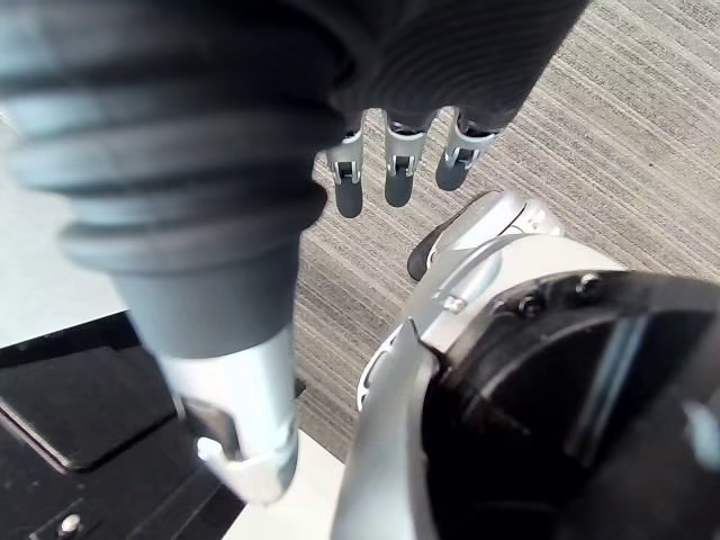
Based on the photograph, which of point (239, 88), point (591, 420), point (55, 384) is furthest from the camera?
point (55, 384)

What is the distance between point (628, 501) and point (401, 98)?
0.308 feet

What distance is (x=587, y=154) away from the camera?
53.6cm

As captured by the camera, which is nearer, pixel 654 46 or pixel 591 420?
pixel 591 420

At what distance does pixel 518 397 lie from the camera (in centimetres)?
6.8

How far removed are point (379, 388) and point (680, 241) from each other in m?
0.67

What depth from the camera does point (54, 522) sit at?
0.294 ft

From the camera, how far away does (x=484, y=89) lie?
8.2 centimetres

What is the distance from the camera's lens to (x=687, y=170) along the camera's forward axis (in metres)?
0.51

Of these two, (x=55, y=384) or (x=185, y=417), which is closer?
(x=185, y=417)

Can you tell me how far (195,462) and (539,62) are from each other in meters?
0.15

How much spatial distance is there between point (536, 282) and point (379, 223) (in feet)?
1.84

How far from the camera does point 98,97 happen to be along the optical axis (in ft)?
0.13

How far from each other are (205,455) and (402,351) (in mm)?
50

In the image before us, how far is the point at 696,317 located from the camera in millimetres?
65

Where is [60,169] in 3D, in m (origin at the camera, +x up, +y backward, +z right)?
(0.015, -0.044, -0.038)

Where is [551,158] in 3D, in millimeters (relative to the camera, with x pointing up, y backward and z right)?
(204, -550, 325)

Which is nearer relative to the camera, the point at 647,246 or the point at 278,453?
the point at 278,453

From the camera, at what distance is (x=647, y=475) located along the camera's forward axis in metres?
0.06

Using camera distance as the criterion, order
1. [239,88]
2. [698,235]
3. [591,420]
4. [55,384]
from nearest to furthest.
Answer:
1. [239,88]
2. [591,420]
3. [55,384]
4. [698,235]

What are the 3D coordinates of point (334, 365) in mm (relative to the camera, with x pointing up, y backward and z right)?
(-155, -652, -31)

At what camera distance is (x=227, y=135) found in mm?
47

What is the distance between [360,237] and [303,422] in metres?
0.38
